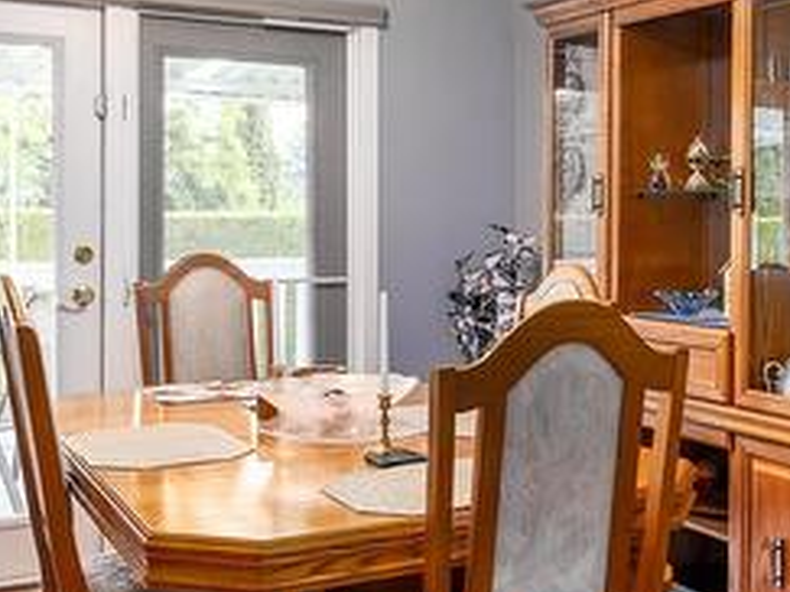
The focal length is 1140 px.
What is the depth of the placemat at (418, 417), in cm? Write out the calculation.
Endpoints: (391, 421), (475, 422)
Real size ≈ 19.7 cm
Size in the image = √((475 − 391)² + (422 − 421)²) = 84 px
Depth = focal length × real size / size in the image = 1140 × 19.7 / 84 = 267.4 cm
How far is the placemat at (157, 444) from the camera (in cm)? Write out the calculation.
Endpoints: (67, 455), (240, 438)
Real size ≈ 36.5 cm
Size in the image = √((240 − 67)² + (455 − 438)²) = 174 px
Depth = focal length × real size / size in the image = 1140 × 36.5 / 174 = 239.1 cm
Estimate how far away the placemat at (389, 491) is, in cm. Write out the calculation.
Endpoints: (323, 493), (471, 480)
Real size ≈ 26.6 cm
Size in the image = √((471 − 323)² + (493 − 480)²) = 149 px
Depth = focal length × real size / size in the image = 1140 × 26.6 / 149 = 203.5 cm
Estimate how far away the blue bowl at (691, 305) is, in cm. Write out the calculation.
Endpoints: (658, 302), (720, 301)
Real size ≈ 18.7 cm
Size in the image = √((720 − 658)² + (302 − 301)²) = 62 px
Depth = focal length × real size / size in the image = 1140 × 18.7 / 62 = 343.8 cm
